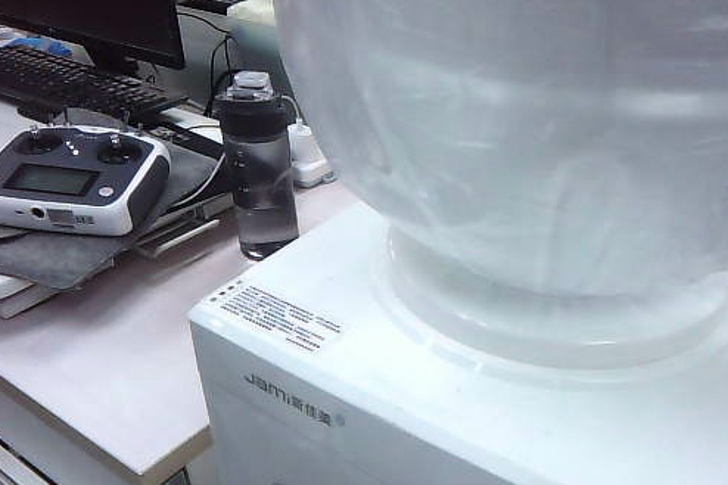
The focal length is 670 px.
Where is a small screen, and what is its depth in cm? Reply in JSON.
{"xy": [67, 179], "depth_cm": 69.6}
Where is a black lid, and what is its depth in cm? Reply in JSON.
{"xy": [252, 117], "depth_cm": 69.6}
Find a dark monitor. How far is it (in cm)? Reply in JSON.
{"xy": [71, 3], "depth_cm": 95.0}
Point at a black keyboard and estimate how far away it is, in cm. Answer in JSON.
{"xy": [49, 75], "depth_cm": 104.2}
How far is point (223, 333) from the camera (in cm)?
35.0
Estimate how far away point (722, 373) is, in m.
0.327
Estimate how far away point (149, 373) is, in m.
0.629
